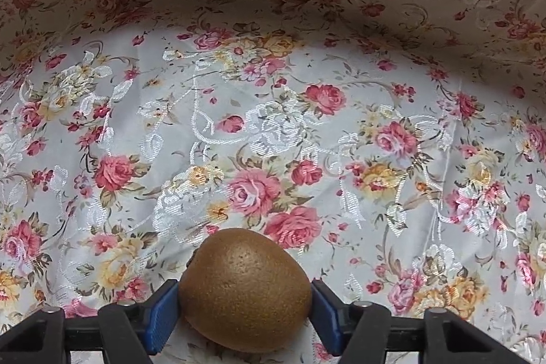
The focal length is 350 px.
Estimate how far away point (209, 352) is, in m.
0.165
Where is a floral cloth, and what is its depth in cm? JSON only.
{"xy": [378, 90], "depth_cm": 21.3}
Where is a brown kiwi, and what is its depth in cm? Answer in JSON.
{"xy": [245, 294], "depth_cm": 13.7}
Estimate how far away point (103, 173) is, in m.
0.188
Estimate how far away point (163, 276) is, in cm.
17.6
